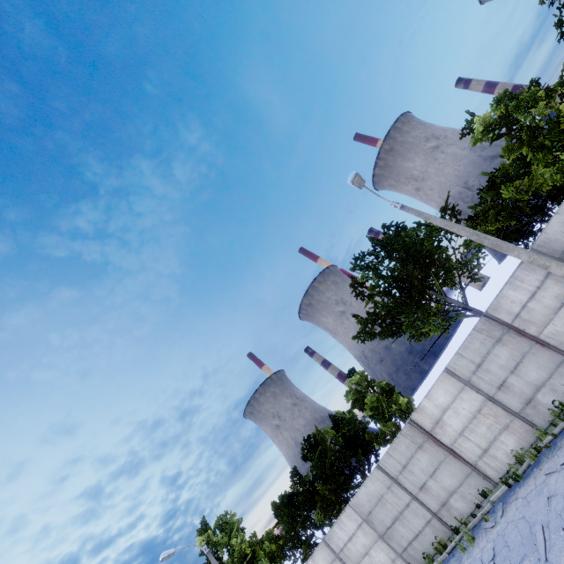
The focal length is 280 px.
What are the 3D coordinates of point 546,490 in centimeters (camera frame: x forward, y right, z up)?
(863, 811, -638)

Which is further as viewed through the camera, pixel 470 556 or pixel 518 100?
pixel 518 100

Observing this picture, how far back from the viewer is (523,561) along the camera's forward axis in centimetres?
769

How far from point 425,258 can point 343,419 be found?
13.0 meters

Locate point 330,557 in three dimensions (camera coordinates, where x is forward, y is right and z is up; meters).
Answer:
(15.02, 2.60, -14.66)

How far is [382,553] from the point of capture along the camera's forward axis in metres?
13.6

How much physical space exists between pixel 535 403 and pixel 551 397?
56 centimetres

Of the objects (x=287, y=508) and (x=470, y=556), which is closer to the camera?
(x=470, y=556)

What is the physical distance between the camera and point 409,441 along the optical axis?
12938 millimetres

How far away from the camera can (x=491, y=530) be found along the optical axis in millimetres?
9930

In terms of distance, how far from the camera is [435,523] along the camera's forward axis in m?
12.4

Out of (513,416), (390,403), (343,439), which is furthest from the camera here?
(343,439)

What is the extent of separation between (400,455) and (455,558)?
11.9ft

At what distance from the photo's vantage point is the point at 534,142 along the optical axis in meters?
12.6

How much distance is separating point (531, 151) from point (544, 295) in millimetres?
6569

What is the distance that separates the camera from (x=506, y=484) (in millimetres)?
10438

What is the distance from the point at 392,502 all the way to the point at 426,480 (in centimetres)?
213

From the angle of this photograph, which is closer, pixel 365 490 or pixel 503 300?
pixel 503 300

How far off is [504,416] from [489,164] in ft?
266

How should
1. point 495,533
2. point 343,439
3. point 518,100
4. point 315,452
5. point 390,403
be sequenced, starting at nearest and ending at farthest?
point 495,533 < point 518,100 < point 390,403 < point 315,452 < point 343,439

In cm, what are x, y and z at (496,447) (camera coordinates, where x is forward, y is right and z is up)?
(1135, 864, -665)

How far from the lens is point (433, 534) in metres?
12.5

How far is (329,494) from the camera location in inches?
752
